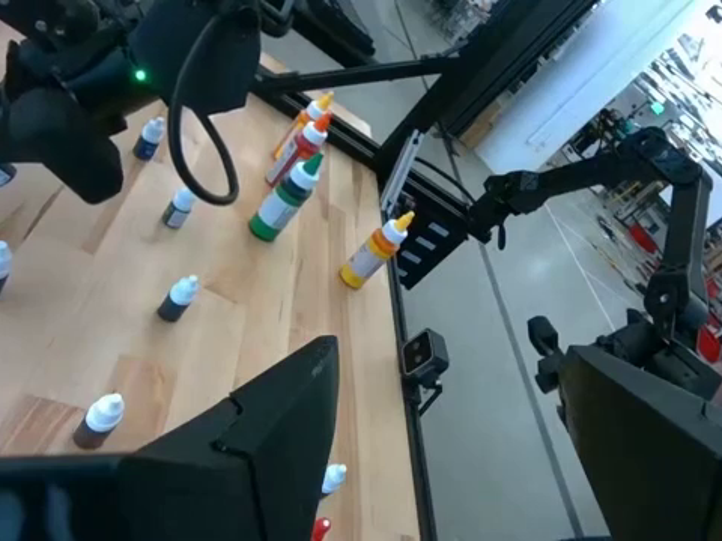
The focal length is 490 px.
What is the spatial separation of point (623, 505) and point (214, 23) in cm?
26.9

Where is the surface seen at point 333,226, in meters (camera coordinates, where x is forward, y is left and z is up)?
(0.618, 0.033, 0.055)

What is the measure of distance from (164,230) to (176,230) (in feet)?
0.04

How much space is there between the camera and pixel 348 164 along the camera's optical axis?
2.459 feet

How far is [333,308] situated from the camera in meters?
0.52

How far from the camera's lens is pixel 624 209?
4.46m

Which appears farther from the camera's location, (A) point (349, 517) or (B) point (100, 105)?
(A) point (349, 517)

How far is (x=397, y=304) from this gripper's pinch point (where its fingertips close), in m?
0.48

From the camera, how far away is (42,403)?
0.31 metres

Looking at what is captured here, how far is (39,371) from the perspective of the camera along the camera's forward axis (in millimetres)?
321

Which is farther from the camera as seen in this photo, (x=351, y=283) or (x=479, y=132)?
(x=479, y=132)

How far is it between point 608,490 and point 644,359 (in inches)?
17.27

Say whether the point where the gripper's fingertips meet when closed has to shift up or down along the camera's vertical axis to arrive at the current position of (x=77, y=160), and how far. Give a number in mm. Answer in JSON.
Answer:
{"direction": "up", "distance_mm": 81}

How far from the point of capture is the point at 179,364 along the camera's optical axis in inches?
14.82

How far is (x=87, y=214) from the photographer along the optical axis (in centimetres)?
42.1

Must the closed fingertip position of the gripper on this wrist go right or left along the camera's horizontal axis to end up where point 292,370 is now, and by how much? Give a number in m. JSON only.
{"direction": "left", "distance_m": 0.033}

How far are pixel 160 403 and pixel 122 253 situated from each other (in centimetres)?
13.5

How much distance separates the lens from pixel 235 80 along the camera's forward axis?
0.28 metres

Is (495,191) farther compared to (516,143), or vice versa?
(516,143)

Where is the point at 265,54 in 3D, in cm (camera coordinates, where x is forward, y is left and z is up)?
(83.2, 15.6, 36.0)

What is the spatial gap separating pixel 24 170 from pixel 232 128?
258 mm

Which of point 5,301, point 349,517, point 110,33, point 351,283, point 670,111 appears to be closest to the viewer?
point 110,33

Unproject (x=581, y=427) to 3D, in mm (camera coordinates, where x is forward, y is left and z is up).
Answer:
(90, -43, -31)

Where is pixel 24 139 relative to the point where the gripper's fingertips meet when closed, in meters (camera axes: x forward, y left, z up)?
(0.161, 0.194, 0.088)

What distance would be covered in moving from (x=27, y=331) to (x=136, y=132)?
0.26 meters

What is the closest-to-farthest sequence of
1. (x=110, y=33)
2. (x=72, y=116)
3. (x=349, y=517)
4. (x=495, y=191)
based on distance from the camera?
(x=72, y=116) < (x=110, y=33) < (x=349, y=517) < (x=495, y=191)

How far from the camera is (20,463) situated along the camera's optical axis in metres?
0.04
